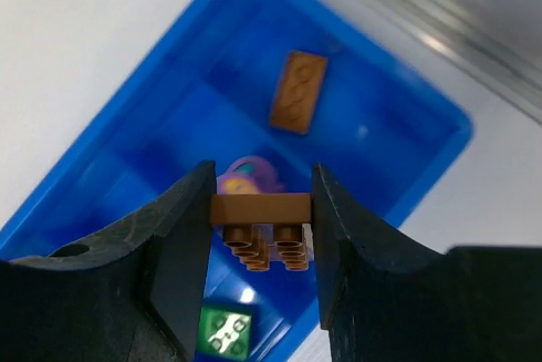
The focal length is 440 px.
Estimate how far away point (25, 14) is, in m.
0.417
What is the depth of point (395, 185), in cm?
33.3
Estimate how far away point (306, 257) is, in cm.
16.1
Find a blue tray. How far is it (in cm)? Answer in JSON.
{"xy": [195, 104], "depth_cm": 36.9}
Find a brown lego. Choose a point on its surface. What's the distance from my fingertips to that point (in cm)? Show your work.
Where the fingertips would meet: at (262, 174), depth ≈ 14.9 cm
Brown lego: at (303, 74), depth ≈ 35.2 cm
Ahead = object depth − fingertip depth = 35.2 − 14.9 = 20.3 cm
Right of the fingertips ≈ 2.5 cm
Down from the fingertips ≈ -5.5 cm
Straight-line distance = √(ahead² + right² + down²) = √(20.3² + 2.5² + (-5.5)²) = 21.2 cm
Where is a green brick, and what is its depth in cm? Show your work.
Location: (223, 329)
Opposite edges: (220, 357), (229, 310)
Apparent size = √((229 − 220)² + (357 − 310)²) = 48 px
True size ≈ 3.4 cm
Depth = focal length × true size / apparent size = 440 × 3.4 / 48 = 31.2 cm
